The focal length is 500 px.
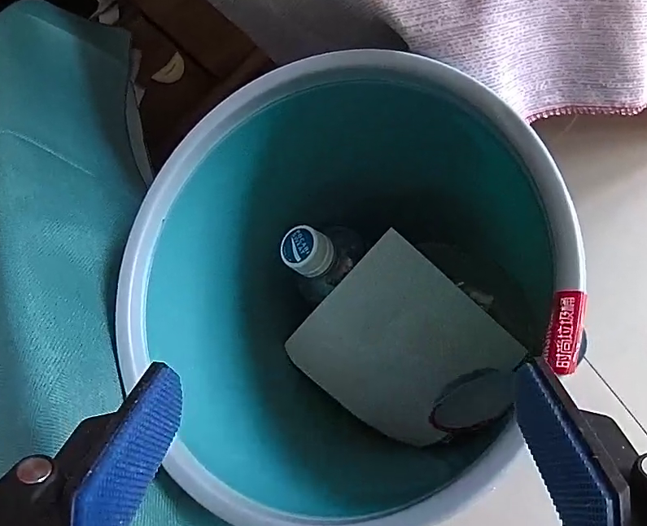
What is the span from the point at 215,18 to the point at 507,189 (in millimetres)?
492

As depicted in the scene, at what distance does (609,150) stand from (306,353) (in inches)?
19.07

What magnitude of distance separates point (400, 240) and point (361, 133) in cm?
8.3

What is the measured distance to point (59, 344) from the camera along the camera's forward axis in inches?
8.92

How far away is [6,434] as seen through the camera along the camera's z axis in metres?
0.207

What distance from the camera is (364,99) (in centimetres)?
24.9

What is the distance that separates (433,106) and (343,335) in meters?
0.181

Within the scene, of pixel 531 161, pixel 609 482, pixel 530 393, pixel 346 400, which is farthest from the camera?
pixel 346 400

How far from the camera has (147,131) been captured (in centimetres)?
65.1

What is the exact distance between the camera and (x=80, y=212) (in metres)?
0.309

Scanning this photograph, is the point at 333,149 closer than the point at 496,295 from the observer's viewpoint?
Yes

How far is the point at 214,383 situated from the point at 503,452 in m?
0.188

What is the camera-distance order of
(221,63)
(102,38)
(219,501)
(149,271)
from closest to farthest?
(219,501)
(149,271)
(102,38)
(221,63)

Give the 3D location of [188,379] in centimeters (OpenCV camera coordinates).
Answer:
(-7.8, 6.7, 27.7)

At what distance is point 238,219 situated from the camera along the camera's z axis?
0.323m

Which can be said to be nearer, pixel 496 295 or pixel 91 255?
pixel 91 255

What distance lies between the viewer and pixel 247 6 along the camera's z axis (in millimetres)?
313

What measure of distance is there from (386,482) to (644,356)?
0.408m

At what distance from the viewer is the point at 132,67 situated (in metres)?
0.540

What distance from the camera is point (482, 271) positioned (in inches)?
14.09

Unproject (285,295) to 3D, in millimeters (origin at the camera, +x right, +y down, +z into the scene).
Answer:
(-29, 25, 383)

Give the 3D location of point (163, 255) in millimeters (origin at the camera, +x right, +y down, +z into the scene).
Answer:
(-93, -4, 282)

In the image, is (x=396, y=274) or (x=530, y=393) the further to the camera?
(x=396, y=274)
